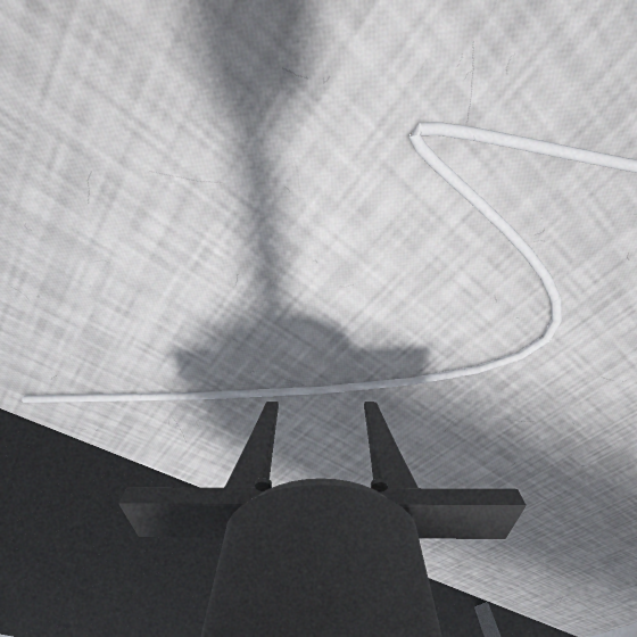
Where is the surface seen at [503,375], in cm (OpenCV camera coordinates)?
(11.0, 3.4, 19.0)

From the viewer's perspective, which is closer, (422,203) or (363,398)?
(422,203)

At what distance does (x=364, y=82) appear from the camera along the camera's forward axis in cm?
11.7

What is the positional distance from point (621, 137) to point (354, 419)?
187 mm

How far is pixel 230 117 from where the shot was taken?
0.121 m

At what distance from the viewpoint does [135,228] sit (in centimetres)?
14.2

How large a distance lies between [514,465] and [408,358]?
0.137m

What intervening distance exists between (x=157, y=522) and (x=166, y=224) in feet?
0.380

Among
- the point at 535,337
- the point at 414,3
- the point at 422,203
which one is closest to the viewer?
the point at 414,3

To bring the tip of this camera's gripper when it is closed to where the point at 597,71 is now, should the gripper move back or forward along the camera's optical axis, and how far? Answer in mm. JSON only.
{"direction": "back", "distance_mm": 31}

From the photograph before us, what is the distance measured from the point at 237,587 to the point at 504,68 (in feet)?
0.587

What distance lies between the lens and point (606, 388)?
19.6 cm

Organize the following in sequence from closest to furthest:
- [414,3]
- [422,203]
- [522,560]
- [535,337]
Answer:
[414,3], [422,203], [535,337], [522,560]

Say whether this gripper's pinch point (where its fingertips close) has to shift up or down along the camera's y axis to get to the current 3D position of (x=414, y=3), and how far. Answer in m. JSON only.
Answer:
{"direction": "up", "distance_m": 0.145}

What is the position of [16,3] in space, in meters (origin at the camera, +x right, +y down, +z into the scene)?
(-0.099, -0.103, 0.104)

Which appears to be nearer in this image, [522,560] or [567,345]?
[567,345]

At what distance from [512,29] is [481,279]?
9.5 centimetres

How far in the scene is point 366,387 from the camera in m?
0.186

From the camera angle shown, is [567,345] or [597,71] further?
[567,345]

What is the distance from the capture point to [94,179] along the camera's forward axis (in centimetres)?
13.1

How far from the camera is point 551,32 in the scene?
110mm

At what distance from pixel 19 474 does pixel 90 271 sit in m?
2.186

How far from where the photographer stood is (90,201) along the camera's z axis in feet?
0.445

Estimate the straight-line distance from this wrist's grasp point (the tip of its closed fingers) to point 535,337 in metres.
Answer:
0.126

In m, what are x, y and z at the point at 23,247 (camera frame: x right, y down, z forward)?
(-0.135, -0.033, 0.145)

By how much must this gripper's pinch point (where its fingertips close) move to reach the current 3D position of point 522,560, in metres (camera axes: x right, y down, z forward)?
(0.198, 0.197, 0.163)

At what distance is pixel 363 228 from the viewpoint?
144 millimetres
